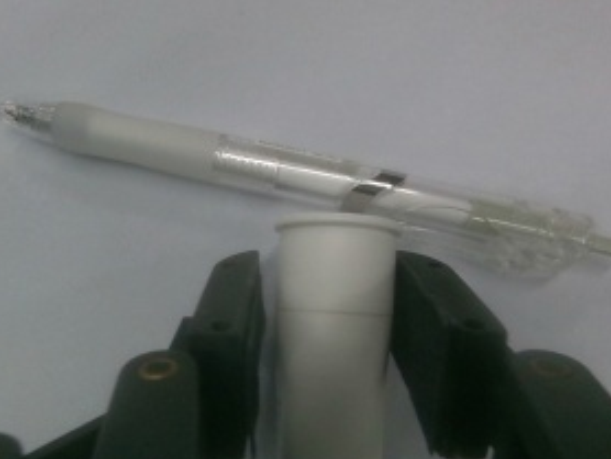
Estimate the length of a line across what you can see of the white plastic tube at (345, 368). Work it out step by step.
Actual span ~ 1.9 cm
Edges: (278, 368), (385, 368)
Span in the image = 385 - 278 = 107 px
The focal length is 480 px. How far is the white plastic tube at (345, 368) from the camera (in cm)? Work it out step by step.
Depth = focal length * actual span / span in the image = 480 * 1.9 / 107 = 8.5 cm
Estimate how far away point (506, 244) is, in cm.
11.3
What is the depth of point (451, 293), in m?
0.078
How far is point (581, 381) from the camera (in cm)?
6.5
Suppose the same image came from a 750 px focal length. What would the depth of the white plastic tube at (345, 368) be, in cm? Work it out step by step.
Depth = focal length * actual span / span in the image = 750 * 1.9 / 107 = 13.3 cm
